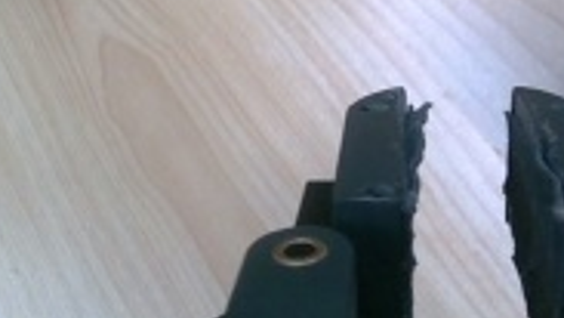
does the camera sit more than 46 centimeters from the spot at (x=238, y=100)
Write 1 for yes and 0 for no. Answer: 0
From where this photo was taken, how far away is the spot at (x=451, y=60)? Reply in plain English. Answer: The picture puts the spot at (x=451, y=60) at a depth of 21.5 centimeters.
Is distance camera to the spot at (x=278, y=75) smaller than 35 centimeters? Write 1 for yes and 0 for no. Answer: 1
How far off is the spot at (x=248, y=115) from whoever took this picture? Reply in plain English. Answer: The spot at (x=248, y=115) has a depth from the camera of 23.2 centimeters.
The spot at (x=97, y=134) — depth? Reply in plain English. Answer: The distance from the camera to the spot at (x=97, y=134) comes out to 24.9 centimeters.
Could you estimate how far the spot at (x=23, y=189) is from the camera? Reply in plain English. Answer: The z-distance from the camera to the spot at (x=23, y=189) is 25.0 centimeters.
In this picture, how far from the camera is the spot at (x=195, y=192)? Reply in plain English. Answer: From the lens, the spot at (x=195, y=192) is about 22.8 centimeters away.
